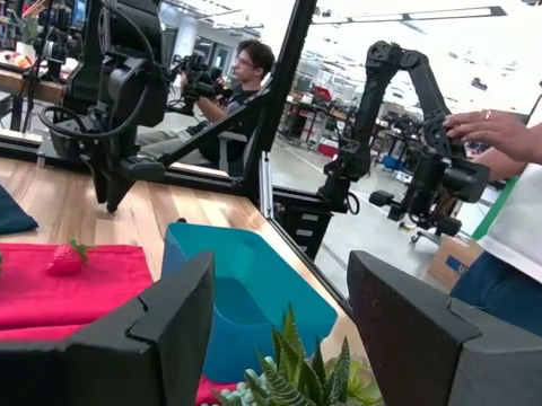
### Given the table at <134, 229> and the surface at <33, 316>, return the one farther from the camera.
The table at <134, 229>.

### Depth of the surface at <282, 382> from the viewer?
19.4 centimetres.

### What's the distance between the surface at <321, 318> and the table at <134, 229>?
31.2 centimetres.

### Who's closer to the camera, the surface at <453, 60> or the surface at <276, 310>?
The surface at <276, 310>.

